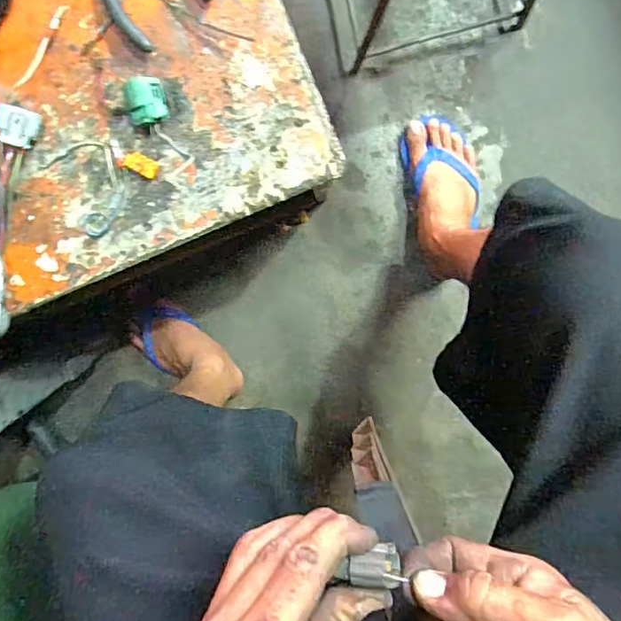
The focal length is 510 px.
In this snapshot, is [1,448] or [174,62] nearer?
[174,62]

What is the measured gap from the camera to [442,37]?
78.4 cm

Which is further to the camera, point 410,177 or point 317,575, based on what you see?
point 410,177

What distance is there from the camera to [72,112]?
0.344 meters

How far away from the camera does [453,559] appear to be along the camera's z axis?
293 mm

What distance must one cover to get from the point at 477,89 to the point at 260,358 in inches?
22.26

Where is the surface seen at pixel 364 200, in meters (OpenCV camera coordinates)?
(0.088, -0.183, 0.833)

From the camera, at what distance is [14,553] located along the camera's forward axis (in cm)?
86.6

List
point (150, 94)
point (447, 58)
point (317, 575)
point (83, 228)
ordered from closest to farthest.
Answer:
point (317, 575) → point (150, 94) → point (83, 228) → point (447, 58)

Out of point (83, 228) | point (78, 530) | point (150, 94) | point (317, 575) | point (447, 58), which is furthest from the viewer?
point (78, 530)

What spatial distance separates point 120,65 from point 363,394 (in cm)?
68.4

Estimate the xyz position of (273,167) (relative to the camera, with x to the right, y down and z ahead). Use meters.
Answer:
(-0.027, -0.101, 0.349)

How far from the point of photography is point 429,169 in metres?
0.764

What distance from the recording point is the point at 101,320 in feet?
2.481

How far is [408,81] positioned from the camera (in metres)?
0.788

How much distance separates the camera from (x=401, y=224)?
847 mm

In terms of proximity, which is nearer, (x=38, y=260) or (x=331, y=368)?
(x=38, y=260)

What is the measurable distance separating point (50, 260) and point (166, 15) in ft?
0.647

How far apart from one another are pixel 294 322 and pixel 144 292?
0.258 metres

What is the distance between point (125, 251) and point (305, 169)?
0.145 metres

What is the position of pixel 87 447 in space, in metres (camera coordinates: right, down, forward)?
(-0.396, 0.241, 0.889)

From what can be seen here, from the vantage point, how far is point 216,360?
783mm

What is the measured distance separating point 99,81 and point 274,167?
141 millimetres
